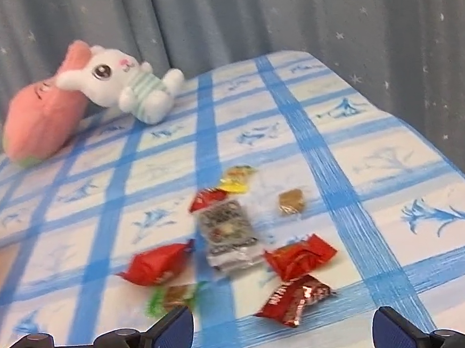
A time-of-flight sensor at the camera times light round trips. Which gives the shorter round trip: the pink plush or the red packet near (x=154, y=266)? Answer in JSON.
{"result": "the red packet"}
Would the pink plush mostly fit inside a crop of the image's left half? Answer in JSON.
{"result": "yes"}
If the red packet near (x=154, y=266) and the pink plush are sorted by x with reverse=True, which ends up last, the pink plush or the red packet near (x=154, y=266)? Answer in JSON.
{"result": "the pink plush"}
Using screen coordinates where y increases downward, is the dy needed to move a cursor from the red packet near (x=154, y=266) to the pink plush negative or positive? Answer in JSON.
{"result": "negative"}
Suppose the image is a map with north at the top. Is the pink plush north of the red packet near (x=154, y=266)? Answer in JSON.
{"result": "yes"}
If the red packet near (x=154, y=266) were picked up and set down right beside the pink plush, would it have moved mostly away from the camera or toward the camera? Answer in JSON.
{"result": "away from the camera"}
